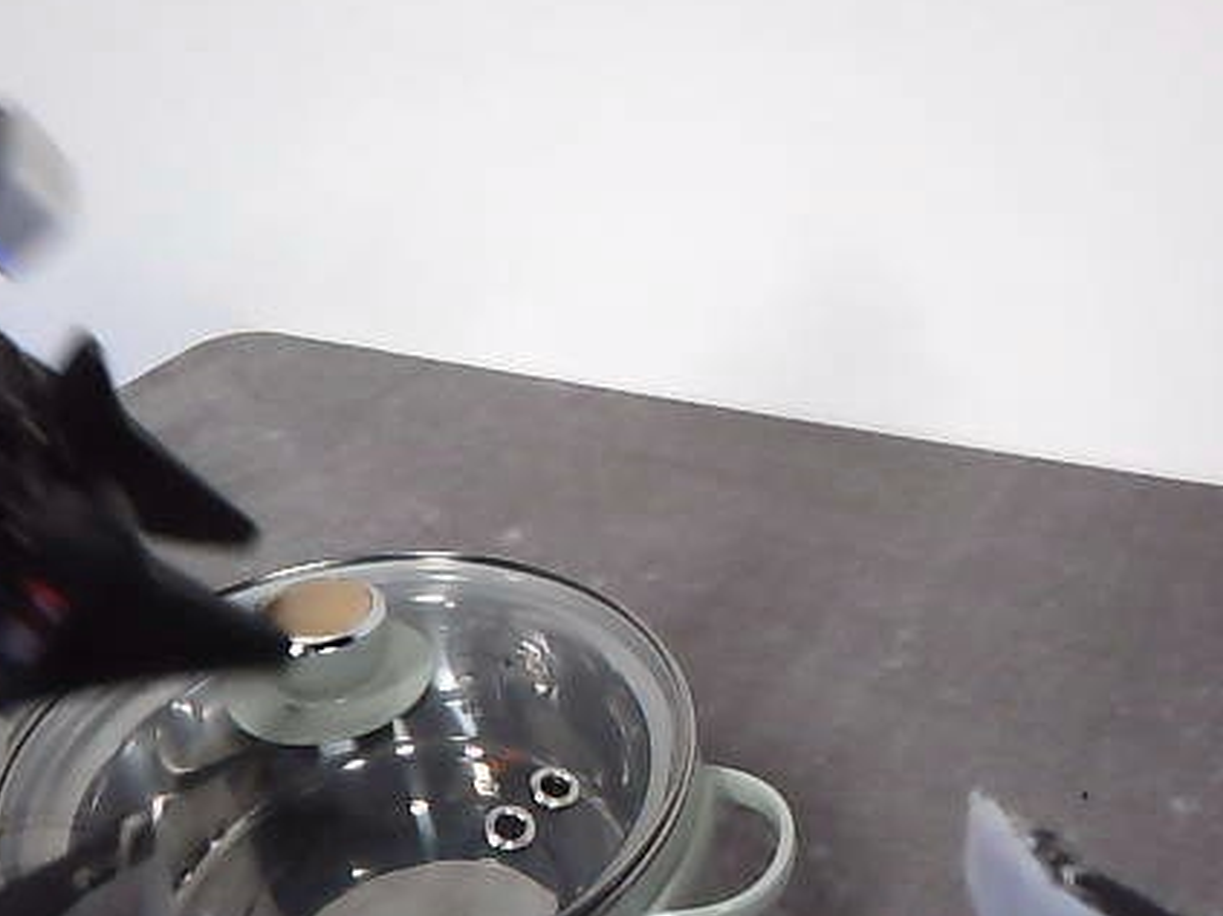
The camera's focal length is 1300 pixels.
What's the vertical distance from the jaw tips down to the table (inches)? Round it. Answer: 13 inches.
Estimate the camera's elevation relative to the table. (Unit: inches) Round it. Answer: 17 inches.
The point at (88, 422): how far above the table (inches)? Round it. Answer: 10 inches.
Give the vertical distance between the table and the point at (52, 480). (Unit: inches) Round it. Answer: 10 inches.
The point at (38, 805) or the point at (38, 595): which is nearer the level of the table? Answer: The point at (38, 805).
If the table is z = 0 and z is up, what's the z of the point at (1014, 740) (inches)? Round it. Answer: 0 inches.
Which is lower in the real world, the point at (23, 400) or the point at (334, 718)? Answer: The point at (334, 718).
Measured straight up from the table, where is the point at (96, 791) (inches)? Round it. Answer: 5 inches.
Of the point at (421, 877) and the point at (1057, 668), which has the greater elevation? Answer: The point at (421, 877).
